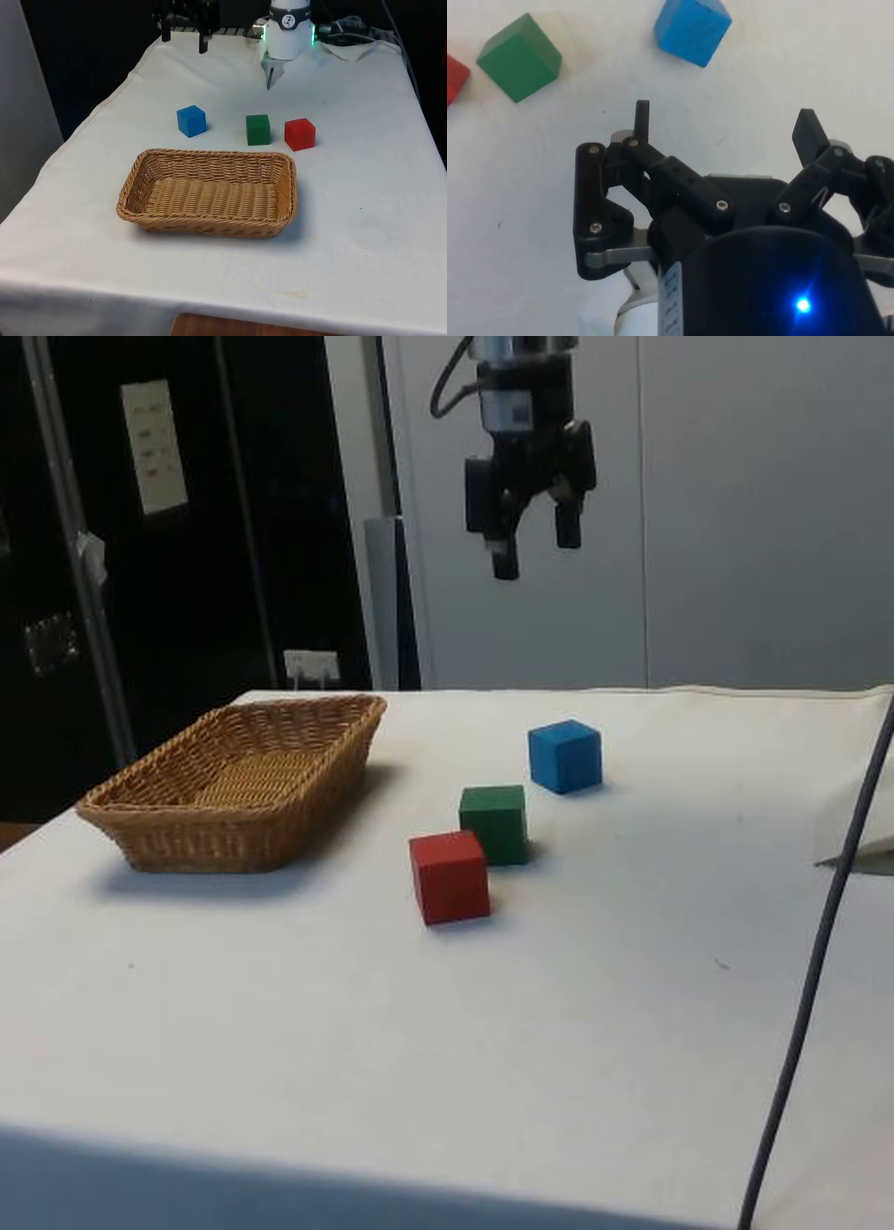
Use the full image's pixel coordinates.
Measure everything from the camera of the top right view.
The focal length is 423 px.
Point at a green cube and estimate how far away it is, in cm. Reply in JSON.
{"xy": [519, 57], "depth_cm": 36.7}
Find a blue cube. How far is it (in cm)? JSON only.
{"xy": [692, 28], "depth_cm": 36.6}
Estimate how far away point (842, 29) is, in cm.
43.9
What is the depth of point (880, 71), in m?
0.475
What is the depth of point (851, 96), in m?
0.491
